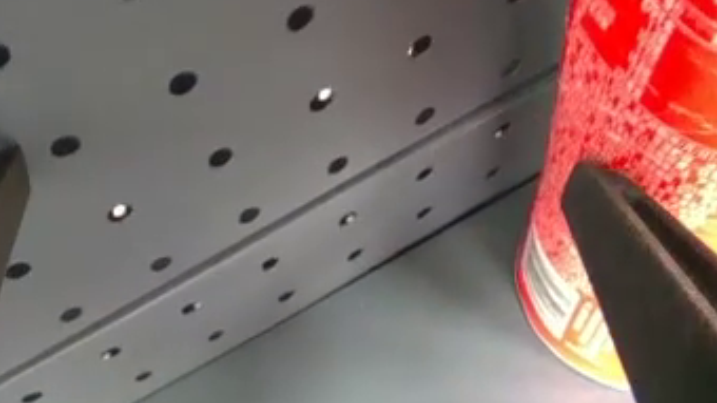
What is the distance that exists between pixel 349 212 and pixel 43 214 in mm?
87

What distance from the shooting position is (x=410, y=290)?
0.225 metres

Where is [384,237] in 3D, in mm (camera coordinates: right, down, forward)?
(7, 11, 215)

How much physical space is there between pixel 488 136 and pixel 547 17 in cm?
3.9

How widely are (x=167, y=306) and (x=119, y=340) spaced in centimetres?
1.7

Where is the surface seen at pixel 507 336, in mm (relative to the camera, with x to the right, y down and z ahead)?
(43, 41, 217)

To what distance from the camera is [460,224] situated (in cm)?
23.5

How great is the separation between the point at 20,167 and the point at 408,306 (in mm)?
138

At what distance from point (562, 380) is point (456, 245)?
0.051 m

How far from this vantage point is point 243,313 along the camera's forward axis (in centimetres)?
20.3

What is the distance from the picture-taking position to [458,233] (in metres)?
0.233

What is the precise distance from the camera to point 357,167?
0.179m

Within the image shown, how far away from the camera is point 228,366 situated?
0.215 meters

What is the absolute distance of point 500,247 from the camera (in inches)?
9.09

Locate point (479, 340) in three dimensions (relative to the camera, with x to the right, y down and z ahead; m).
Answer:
(0.036, 0.042, 0.218)

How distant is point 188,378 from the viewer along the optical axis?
21.3cm

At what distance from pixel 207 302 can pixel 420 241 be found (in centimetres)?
7.7

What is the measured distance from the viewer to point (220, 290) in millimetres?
186
